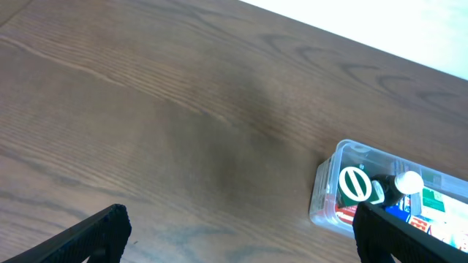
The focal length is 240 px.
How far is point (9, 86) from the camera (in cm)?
43.2
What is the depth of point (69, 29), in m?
0.500
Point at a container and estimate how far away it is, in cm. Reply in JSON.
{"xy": [355, 154], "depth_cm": 37.8}
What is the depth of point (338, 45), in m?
0.583
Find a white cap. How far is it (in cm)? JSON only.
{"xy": [408, 180], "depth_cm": 33.3}
